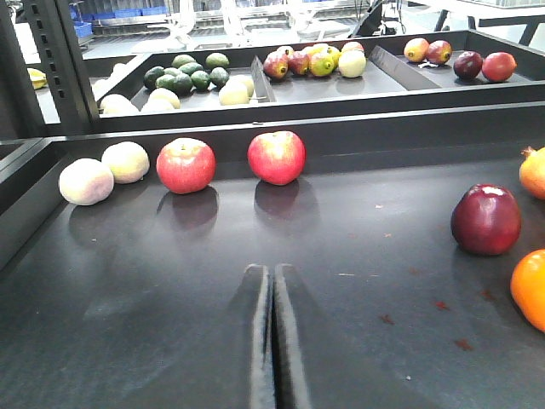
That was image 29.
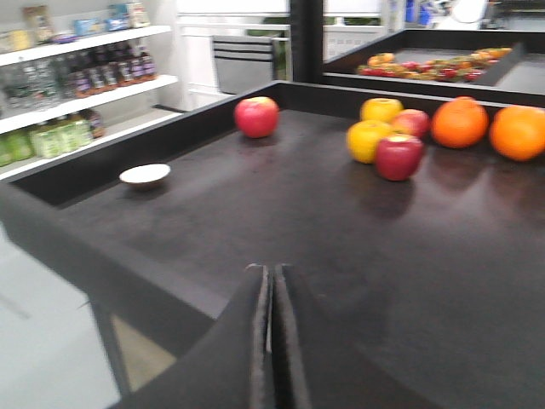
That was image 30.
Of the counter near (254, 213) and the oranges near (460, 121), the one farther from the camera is the oranges.
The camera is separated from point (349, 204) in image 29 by 669 mm.
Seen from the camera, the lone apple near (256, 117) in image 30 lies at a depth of 928 mm.
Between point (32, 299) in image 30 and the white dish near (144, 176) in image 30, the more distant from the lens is point (32, 299) in image 30.
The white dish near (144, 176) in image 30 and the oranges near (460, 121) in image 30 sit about 591 mm from each other.
